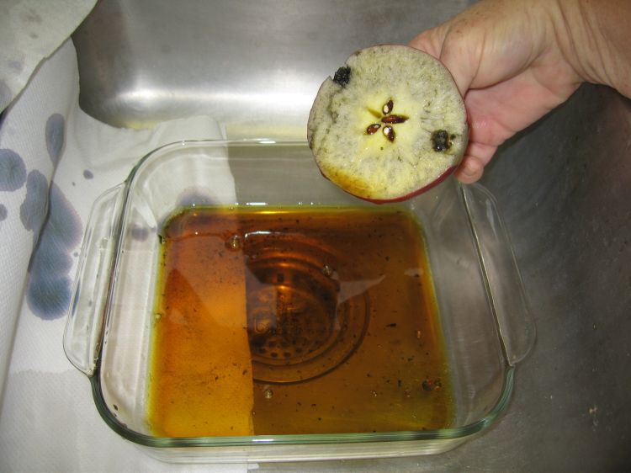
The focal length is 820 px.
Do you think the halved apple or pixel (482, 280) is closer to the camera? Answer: The halved apple.
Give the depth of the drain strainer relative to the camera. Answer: Approx. 19.5 inches.
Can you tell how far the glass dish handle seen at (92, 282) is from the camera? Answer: Approx. 18.4 inches.
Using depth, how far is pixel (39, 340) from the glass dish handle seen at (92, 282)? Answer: Approx. 1.7 inches.
